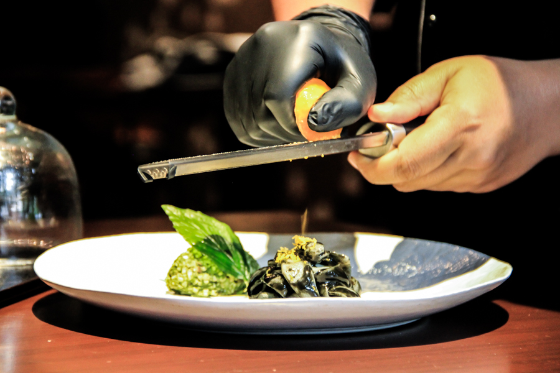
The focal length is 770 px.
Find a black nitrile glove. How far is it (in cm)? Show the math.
Location: (295, 66)
Edge pixels: (226, 116), (368, 36)
Apparent size = sqrt((368 - 226)^2 + (116 - 36)^2) = 163 px
Actual size: about 10.5 cm
Distance = focal length * actual size / apparent size = 770 * 10.5 / 163 = 49.6 cm
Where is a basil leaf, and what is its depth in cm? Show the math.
Location: (213, 240)
Edge pixels: (163, 204), (253, 271)
Apparent size = sqrt((253 - 163)^2 + (271 - 204)^2) = 112 px
Actual size: about 7.4 cm
Distance = focal length * actual size / apparent size = 770 * 7.4 / 112 = 50.9 cm
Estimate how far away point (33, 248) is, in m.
0.56
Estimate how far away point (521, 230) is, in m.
0.64
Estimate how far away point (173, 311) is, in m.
0.40
